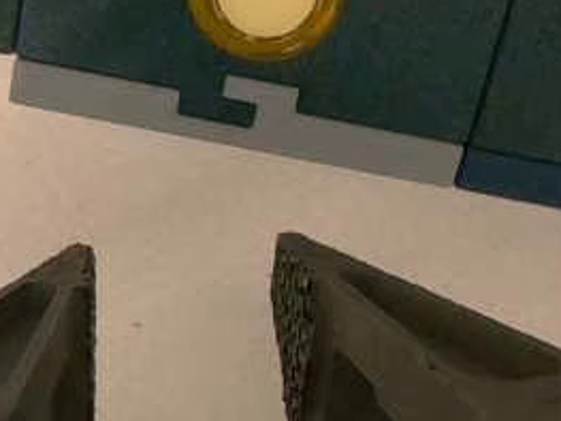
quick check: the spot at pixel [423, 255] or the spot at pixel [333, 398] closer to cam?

spot at pixel [333, 398]

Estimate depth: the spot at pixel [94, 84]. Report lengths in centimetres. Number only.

19.3

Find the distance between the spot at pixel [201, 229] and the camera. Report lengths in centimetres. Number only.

30.2

